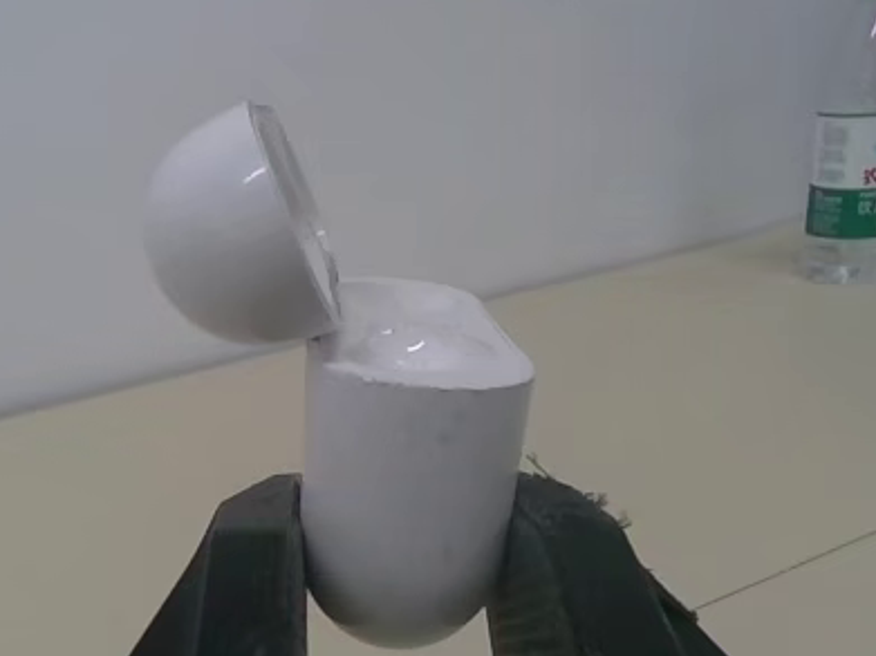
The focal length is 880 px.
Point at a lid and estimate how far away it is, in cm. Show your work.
Pixel: (236, 238)
Opposite edges: (197, 125), (269, 342)
Span in pixels = √((269 - 197)² + (342 - 125)²) = 229 px
Actual span ≈ 2.0 cm
Distance from the camera = focal length × actual span / span in pixels = 880 × 2.0 / 229 = 7.7 cm
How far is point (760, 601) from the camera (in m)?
0.322
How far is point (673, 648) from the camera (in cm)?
6.6
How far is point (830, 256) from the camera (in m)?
0.653
